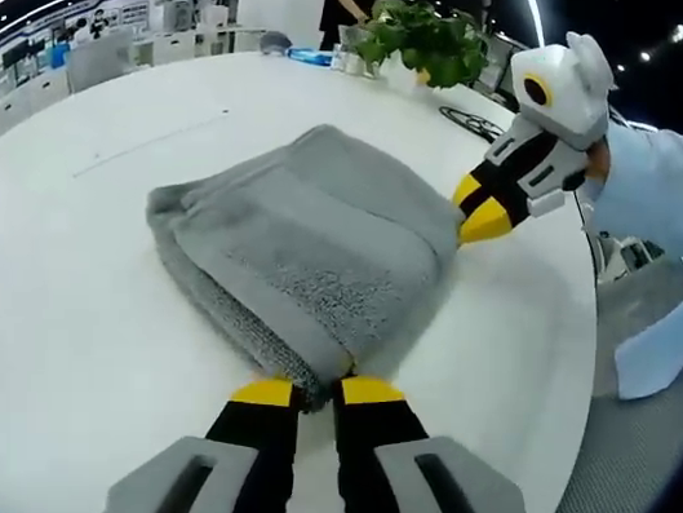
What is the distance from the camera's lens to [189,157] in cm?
25.3

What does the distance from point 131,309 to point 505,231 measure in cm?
27.0

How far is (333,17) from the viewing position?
1114 millimetres

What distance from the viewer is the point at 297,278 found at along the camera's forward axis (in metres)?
0.132

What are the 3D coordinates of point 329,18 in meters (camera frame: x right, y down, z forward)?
(-0.047, -1.352, 1.128)

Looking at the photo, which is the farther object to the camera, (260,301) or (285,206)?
(285,206)

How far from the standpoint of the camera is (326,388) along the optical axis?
10.2 cm

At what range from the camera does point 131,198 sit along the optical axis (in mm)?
197

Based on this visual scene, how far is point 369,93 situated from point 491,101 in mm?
1181

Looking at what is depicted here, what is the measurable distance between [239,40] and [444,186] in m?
3.334

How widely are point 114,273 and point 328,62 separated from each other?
0.831m

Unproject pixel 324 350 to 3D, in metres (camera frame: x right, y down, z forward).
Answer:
(-0.007, 0.038, 0.105)

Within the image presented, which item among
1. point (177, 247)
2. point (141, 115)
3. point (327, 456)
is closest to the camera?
point (327, 456)

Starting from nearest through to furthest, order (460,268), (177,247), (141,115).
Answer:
(177,247) → (460,268) → (141,115)

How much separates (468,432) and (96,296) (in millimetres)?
265

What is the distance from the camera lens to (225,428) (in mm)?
64

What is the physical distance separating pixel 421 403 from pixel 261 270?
121mm

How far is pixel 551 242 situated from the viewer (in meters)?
0.318

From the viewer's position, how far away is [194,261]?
131 millimetres

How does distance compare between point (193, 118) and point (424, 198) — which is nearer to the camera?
point (424, 198)

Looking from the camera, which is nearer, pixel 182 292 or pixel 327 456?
pixel 327 456

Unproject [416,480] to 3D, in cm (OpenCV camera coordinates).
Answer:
(1.8, 5.0, 4.5)

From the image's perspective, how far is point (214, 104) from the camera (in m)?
0.363
